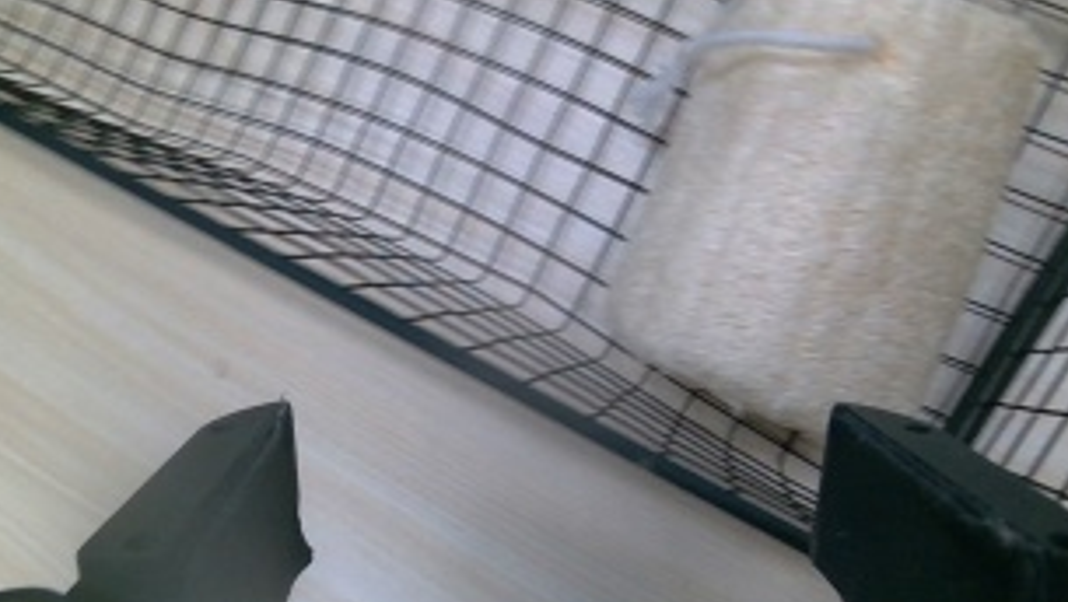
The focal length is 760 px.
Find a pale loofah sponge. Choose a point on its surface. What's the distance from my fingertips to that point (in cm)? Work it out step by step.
Where the fingertips would meet: pixel (549, 446), depth ≈ 11.2 cm
Pale loofah sponge: pixel (796, 271), depth ≈ 12.6 cm
Forward = object depth − fingertip depth = 12.6 − 11.2 = 1.4 cm
Right of the fingertips ≈ 4.2 cm
Down from the fingertips ≈ -2.8 cm
Total distance = √(forward² + right² + down²) = √(1.4² + 4.2² + (-2.8)²) = 5.2 cm
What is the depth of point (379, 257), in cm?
21.6
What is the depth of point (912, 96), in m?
0.125
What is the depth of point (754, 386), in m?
0.129
